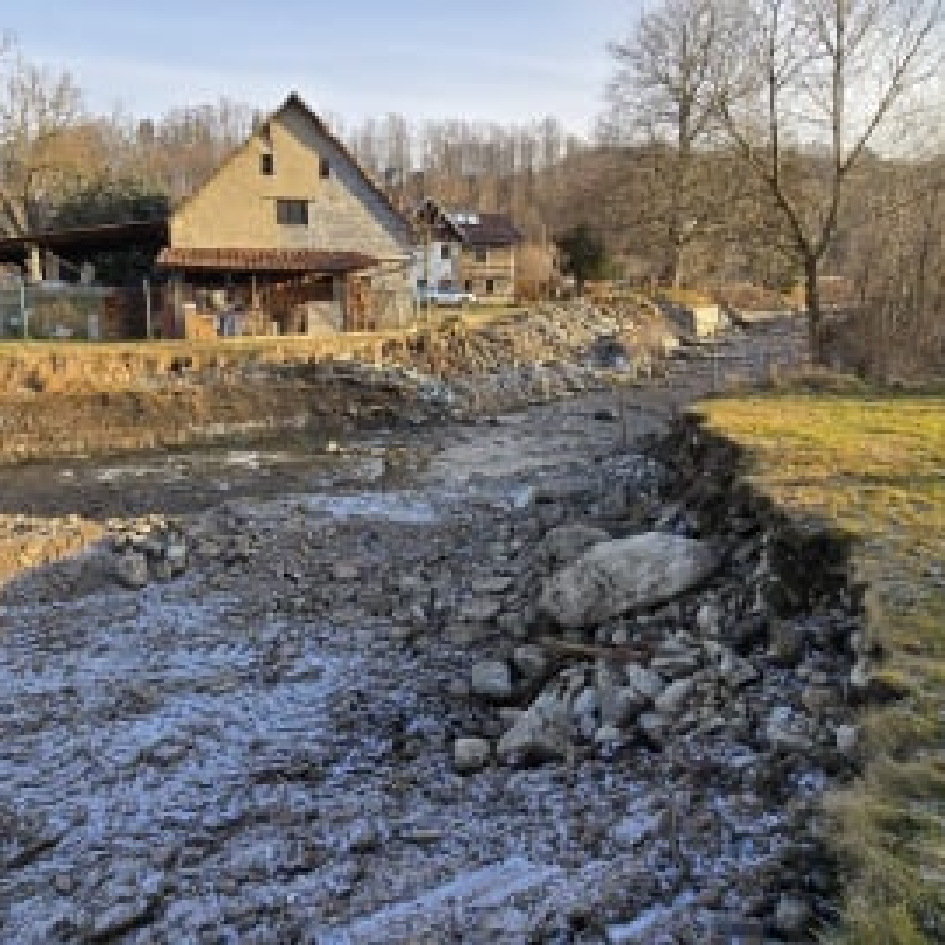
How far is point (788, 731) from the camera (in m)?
4.582
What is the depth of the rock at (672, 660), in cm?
576.4
